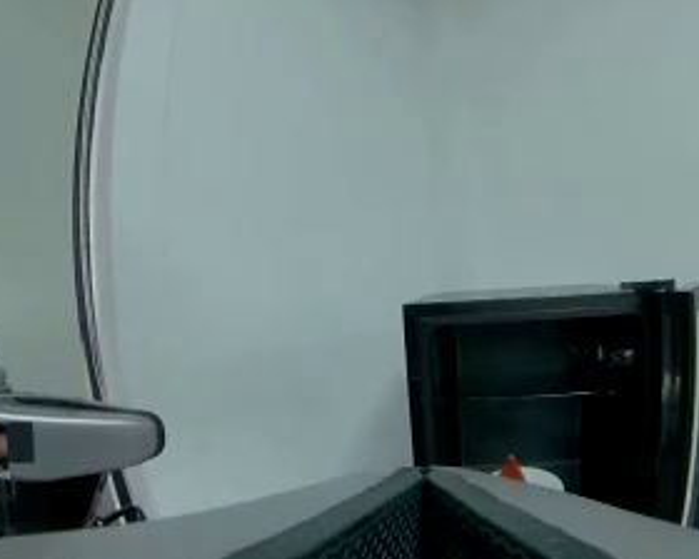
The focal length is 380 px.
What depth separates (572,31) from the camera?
0.970 metres

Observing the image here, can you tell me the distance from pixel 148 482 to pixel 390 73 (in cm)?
129.8

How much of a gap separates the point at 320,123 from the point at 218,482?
869 mm

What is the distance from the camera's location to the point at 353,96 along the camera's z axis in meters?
1.055

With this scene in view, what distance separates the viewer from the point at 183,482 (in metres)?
0.654

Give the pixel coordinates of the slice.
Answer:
(515, 470)

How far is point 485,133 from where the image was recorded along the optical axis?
1.189m

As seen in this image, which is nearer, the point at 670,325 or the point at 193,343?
the point at 670,325

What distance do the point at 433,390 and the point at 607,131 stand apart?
987 mm

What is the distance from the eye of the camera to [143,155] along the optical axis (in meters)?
0.658

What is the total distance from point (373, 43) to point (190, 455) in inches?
49.09

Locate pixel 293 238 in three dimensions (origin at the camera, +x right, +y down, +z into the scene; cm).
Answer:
(-13.2, -9.6, 88.7)

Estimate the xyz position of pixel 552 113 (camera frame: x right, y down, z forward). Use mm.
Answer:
(635, -546, 1041)

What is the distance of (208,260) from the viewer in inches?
29.13

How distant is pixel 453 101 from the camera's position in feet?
4.133

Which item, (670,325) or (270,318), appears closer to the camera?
(670,325)

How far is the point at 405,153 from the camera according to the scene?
3.975 feet

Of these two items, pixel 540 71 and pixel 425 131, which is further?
pixel 425 131
